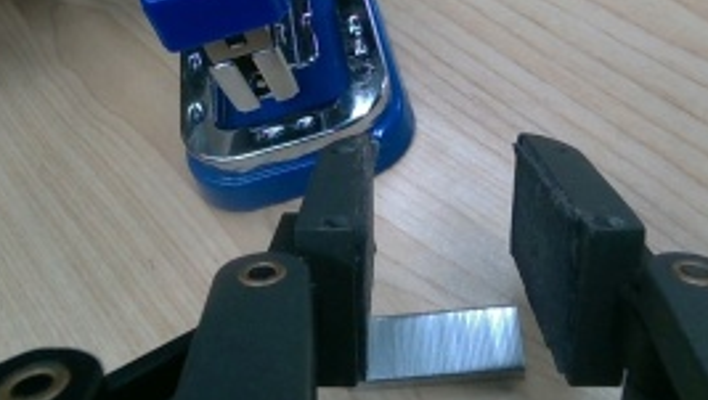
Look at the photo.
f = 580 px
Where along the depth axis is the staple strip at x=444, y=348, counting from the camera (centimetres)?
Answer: 11.3
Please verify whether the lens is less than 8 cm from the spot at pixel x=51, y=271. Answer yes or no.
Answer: No.
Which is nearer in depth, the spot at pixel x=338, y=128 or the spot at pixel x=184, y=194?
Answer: spot at pixel x=338, y=128
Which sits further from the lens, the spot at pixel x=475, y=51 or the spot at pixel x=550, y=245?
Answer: spot at pixel x=475, y=51
